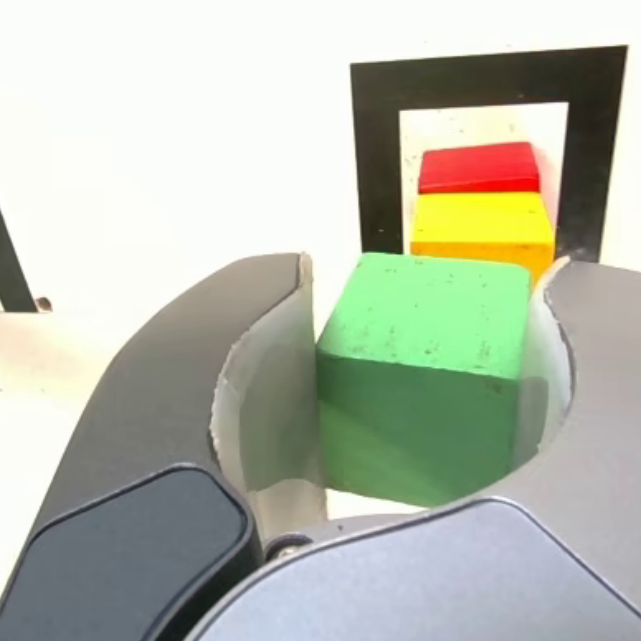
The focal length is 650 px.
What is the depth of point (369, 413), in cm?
12.0
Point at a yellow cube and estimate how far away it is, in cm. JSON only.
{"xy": [503, 228], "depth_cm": 19.1}
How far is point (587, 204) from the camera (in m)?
0.252
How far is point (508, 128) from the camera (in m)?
0.244
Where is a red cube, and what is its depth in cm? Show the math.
Position in the image: (491, 167)
Edges: (419, 170), (535, 166)
Apparent size = sqrt((535 - 419)^2 + (170 - 166)^2) = 116 px
Real size ≈ 4.0 cm
Distance = focal length * real size / apparent size = 650 * 4.0 / 116 = 22.4 cm
